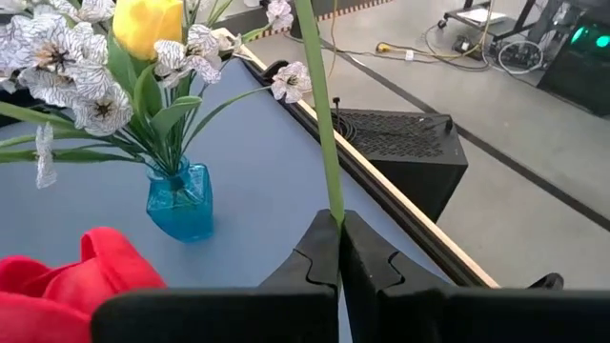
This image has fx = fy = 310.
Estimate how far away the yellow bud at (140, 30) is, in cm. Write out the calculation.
Real size: about 3.8 cm
Edge pixels: (112, 30), (181, 30)
Apparent size = 181 - 112 = 69 px
Depth = focal length * real size / apparent size = 310 * 3.8 / 69 = 17.1 cm
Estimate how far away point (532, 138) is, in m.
1.811
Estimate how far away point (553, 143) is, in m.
1.784
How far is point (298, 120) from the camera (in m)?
0.583
